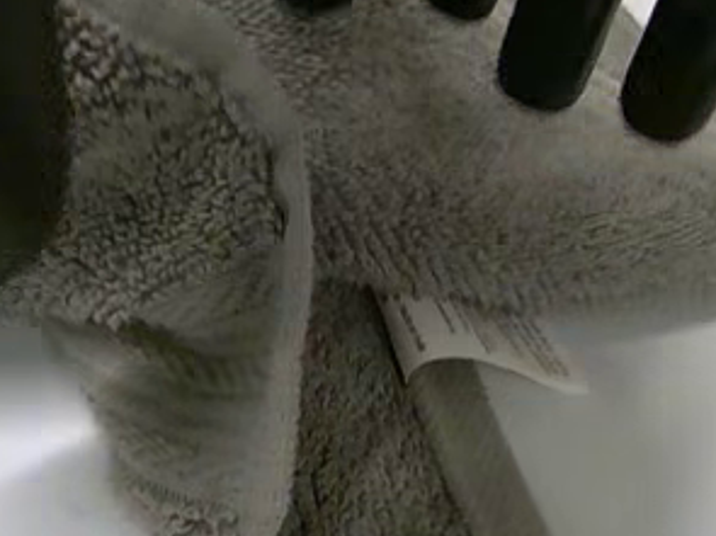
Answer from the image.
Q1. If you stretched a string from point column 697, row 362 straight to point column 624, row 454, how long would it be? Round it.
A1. around 3 centimeters

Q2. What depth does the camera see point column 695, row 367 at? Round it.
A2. around 21 centimeters

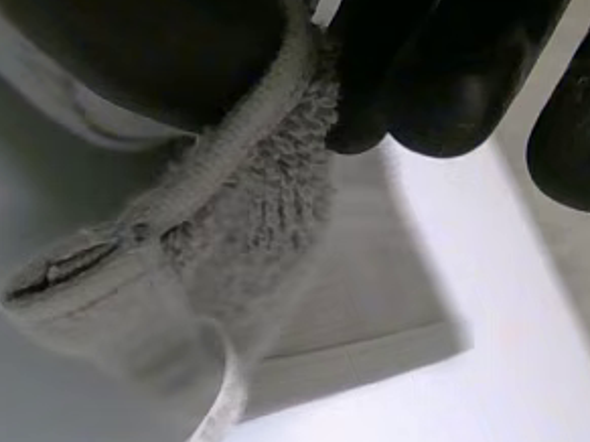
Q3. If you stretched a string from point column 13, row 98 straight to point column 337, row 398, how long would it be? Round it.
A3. around 19 centimeters

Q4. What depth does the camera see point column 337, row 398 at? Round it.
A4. around 36 centimeters

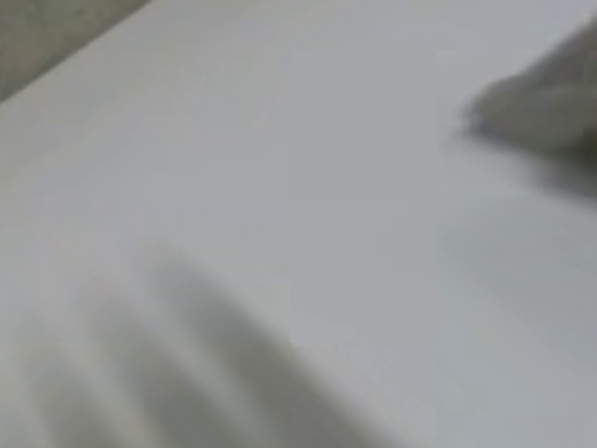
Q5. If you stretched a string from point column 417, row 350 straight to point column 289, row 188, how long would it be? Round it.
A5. around 11 centimeters

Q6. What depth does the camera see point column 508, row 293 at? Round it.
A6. around 24 centimeters

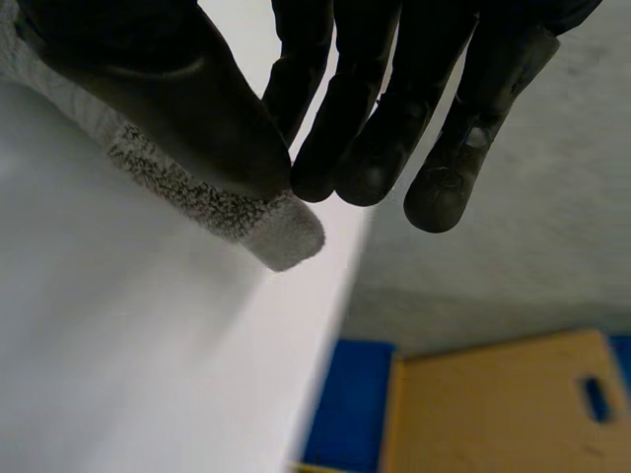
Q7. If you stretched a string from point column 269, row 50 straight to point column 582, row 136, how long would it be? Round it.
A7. around 52 centimeters

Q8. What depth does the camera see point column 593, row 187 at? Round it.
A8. around 66 centimeters

